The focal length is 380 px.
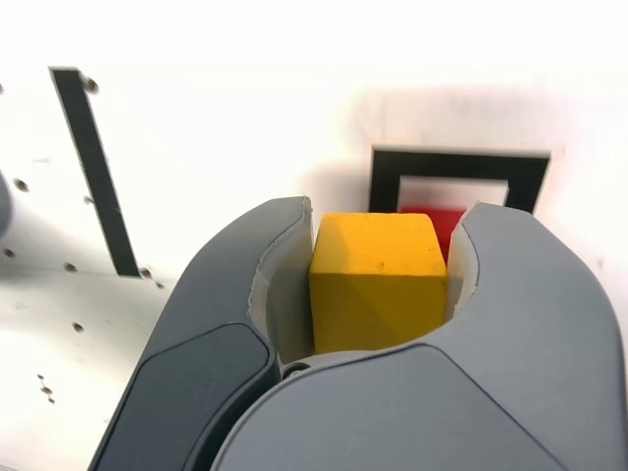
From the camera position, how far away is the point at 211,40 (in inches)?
8.01

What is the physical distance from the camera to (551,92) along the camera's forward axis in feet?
0.634

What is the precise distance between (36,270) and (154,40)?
216 millimetres

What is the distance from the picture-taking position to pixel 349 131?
0.714ft

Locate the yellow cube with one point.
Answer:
(378, 279)

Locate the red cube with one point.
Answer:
(437,221)

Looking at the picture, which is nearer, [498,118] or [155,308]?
[498,118]

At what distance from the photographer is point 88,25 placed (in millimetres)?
208

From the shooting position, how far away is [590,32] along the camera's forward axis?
0.179m

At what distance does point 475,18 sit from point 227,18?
0.124m

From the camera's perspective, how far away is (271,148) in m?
0.229

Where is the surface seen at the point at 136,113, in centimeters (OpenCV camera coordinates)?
(-10.5, -7.4, 23.0)

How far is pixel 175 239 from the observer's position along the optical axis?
27.3cm

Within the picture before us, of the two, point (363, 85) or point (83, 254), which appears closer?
point (363, 85)

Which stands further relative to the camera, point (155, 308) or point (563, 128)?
point (155, 308)

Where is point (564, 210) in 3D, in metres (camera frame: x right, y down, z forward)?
(0.149, -0.015, 0.223)

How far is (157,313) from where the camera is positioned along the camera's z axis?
1.027ft

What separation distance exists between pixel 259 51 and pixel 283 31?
1.6 centimetres

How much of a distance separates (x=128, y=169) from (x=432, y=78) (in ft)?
0.636
